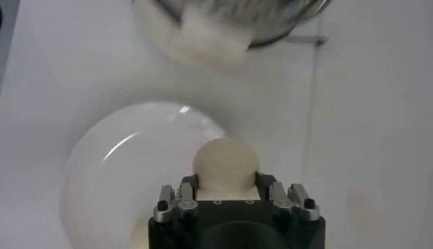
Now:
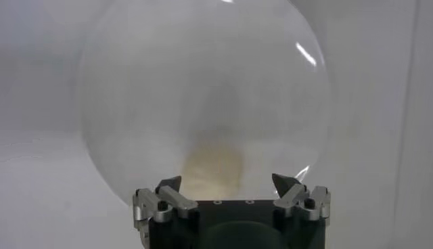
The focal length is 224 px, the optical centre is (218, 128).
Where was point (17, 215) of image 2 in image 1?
out of view
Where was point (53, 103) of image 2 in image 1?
[41, 184]
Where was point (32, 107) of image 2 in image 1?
[24, 186]
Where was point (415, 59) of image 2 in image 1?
[308, 158]
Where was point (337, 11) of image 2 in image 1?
[253, 126]
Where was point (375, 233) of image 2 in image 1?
out of view
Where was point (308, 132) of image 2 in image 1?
hidden
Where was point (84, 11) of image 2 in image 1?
[76, 122]
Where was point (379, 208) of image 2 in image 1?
out of view
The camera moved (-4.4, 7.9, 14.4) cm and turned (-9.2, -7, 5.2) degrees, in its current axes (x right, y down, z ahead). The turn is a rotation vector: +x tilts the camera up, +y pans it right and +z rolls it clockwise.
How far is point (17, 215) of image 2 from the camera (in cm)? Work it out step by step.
Same point in image 1: out of view, so can't triangulate
Depth ≈ 25.1 cm
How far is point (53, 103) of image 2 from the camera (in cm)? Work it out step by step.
Same point in image 1: (41, 184)
Lens distortion: small
Corrected for the turn = (41, 184) rotated by (9.2, 7, -5.2) degrees = (90, 157)
Parallax in y = 157 − 103 = 54 px
Pixels from centre = 157 − 128 = 29 px
Depth = (focal length × move down − pixels from centre × move ahead) ÷ parallax = (224 × 7.9 − 29 × 14.4) ÷ 54 = (1769.6 − 417.6) ÷ 54 = 1352 ÷ 54 = 25.0 cm
